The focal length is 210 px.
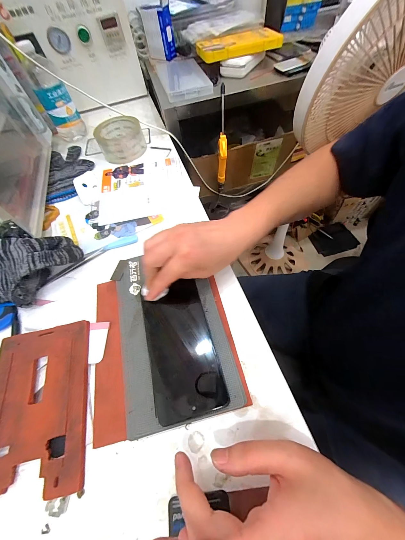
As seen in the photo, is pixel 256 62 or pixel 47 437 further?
pixel 256 62

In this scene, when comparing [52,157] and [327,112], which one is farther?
[52,157]

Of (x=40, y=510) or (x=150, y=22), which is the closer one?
(x=40, y=510)

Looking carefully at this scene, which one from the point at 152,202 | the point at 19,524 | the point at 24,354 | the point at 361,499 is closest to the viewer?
the point at 361,499

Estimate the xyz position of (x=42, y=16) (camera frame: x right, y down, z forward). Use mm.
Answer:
(-341, -539, 457)

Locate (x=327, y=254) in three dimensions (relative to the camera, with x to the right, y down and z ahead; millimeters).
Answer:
(674, -84, 1158)

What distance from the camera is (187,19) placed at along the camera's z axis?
0.588 m

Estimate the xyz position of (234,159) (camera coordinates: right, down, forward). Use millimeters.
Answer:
(94, -321, 627)

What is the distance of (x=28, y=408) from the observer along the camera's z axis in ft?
0.790

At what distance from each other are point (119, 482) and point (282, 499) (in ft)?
0.522

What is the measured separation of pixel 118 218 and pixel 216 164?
376mm

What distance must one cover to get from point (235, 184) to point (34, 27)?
585 mm

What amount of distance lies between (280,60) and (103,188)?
550mm

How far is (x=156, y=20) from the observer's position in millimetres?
516

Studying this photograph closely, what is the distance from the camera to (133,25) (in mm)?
664

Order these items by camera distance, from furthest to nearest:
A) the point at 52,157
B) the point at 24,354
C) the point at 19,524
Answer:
the point at 52,157
the point at 24,354
the point at 19,524

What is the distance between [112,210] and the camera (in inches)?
15.54

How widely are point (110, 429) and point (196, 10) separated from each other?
957mm

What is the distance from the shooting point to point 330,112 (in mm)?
407

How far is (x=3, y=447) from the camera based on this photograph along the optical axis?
223 mm

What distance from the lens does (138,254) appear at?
34.0 centimetres

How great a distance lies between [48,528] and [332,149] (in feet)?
1.767

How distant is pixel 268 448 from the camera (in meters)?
0.173
